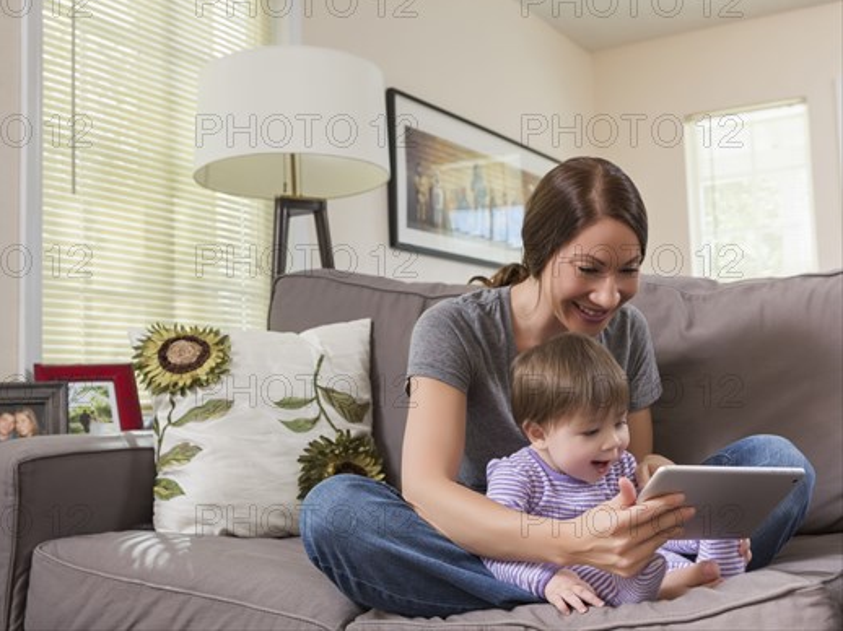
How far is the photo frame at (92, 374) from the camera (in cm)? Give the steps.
Opposite edges: (33, 379), (136, 379)
Real size ≈ 24.4 cm
Apparent size = 136 - 33 = 103 px
Focal length ≈ 1070 px
Depth = focal length * real size / apparent size = 1070 * 24.4 / 103 = 253.5 cm
